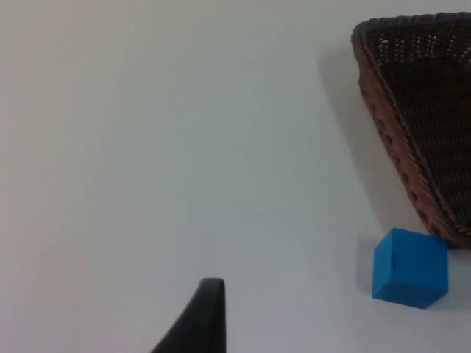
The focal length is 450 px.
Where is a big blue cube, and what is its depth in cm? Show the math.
Pixel: (410, 267)
Opposite edges: (373, 261), (447, 276)
Span in the image = √((447 - 373)² + (276 - 261)²) = 76 px
Actual span ≈ 6.8 cm
Distance from the camera = focal length · actual span / span in the image = 450 · 6.8 / 76 = 40.3 cm
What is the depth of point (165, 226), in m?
0.44
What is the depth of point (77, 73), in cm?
54.2
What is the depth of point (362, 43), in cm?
52.0
